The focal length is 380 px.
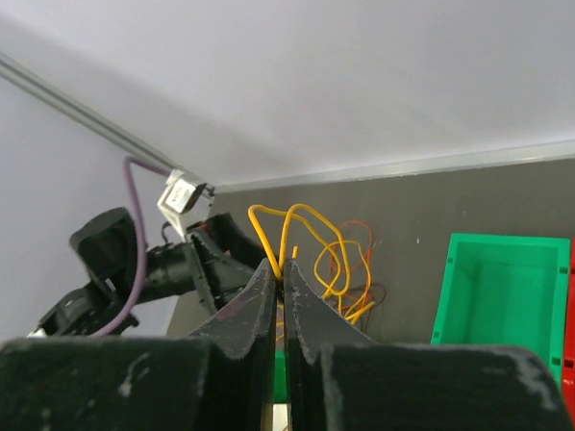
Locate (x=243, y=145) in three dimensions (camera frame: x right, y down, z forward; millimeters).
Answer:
(-90, -144, 782)

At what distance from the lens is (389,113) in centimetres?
56.4

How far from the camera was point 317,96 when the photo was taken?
57.5cm

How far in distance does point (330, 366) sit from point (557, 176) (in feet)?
1.89

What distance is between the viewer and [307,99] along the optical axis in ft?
1.93

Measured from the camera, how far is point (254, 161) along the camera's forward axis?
0.83 meters

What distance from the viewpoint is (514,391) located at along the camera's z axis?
1.21 inches

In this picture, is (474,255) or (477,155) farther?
(477,155)

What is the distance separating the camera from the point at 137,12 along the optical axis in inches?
20.13

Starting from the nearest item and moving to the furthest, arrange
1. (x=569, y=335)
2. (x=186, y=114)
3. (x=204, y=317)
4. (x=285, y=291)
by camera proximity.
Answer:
1. (x=285, y=291)
2. (x=569, y=335)
3. (x=186, y=114)
4. (x=204, y=317)

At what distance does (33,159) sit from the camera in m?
0.74

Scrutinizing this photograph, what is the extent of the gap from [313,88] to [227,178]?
45.4cm

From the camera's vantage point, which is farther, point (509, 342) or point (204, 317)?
point (204, 317)

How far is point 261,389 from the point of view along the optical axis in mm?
47

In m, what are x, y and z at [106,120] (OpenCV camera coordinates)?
(-0.400, -0.209, 0.829)

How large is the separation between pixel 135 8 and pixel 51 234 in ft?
1.63

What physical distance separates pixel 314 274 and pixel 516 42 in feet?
1.45

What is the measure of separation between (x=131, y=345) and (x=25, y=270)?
0.87m

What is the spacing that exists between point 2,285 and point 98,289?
0.43m

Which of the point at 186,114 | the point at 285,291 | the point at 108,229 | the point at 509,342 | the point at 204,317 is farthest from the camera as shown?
the point at 204,317

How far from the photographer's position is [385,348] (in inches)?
1.30

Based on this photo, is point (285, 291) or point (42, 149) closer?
point (285, 291)

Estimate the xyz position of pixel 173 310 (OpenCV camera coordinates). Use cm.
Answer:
(-27.4, 22.8, 90.9)
